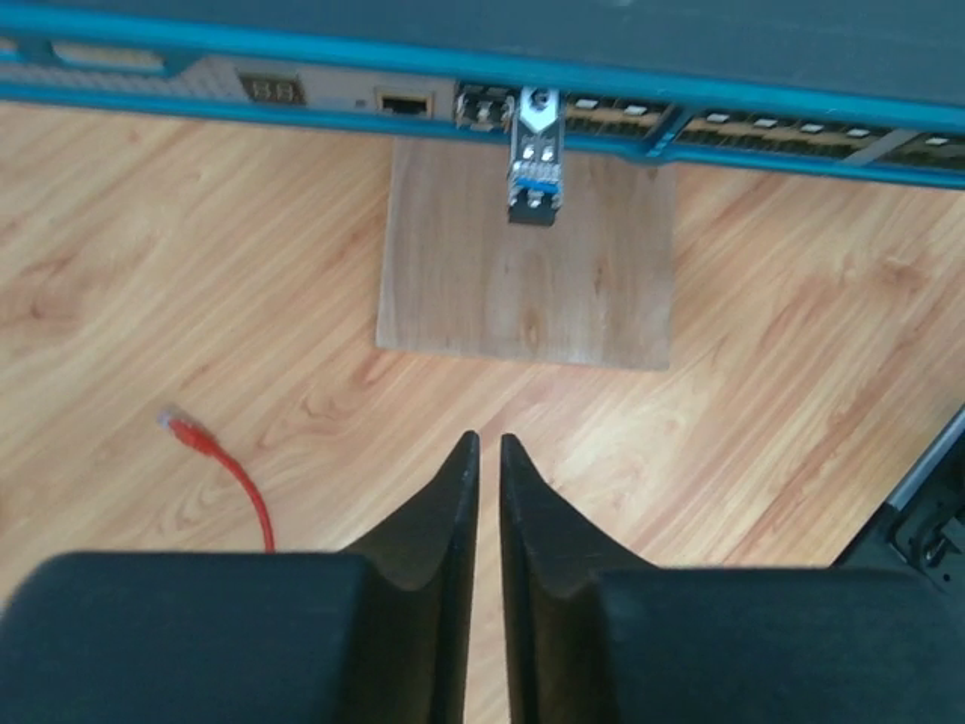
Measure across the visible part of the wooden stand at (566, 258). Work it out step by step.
True span ≈ 22.0 cm
Edge pixels: (386, 242), (671, 268)
Span in pixels = √((671 - 386)² + (268 - 242)²) = 286 px
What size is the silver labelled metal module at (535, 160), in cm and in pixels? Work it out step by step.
True span ≈ 3.4 cm
Edge pixels: (534, 223), (538, 87)
Span in pixels = √((538 - 534)² + (223 - 87)²) = 136 px
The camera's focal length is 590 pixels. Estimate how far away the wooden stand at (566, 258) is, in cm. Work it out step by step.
Depth = focal length · true span / span in pixels = 590 · 22.0 / 286 = 45.4 cm
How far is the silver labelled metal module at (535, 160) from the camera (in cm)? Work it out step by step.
Depth = focal length · true span / span in pixels = 590 · 3.4 / 136 = 14.8 cm
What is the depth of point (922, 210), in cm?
50.8
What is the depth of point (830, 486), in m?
0.470
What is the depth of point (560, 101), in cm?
15.1
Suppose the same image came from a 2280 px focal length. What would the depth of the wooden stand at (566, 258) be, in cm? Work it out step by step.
Depth = focal length · true span / span in pixels = 2280 · 22.0 / 286 = 175.4 cm
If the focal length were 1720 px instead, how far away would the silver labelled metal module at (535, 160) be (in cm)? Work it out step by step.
Depth = focal length · true span / span in pixels = 1720 · 3.4 / 136 = 43.0 cm
